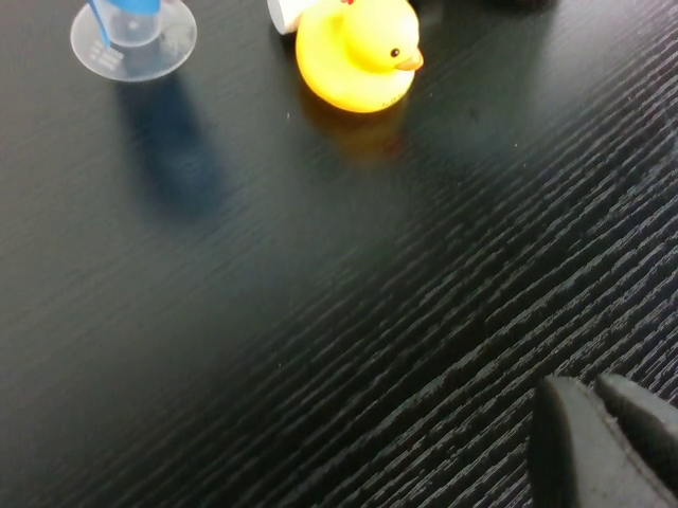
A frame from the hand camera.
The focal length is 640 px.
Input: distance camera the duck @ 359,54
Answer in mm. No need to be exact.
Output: Roughly 236 millimetres
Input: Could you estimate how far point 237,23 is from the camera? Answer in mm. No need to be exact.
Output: Roughly 279 millimetres
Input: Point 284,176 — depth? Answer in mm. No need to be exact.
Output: Roughly 244 millimetres
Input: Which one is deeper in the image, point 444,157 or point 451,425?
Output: Point 444,157
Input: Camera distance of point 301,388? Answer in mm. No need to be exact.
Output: Roughly 205 millimetres
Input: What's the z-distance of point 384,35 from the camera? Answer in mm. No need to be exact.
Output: Roughly 229 millimetres
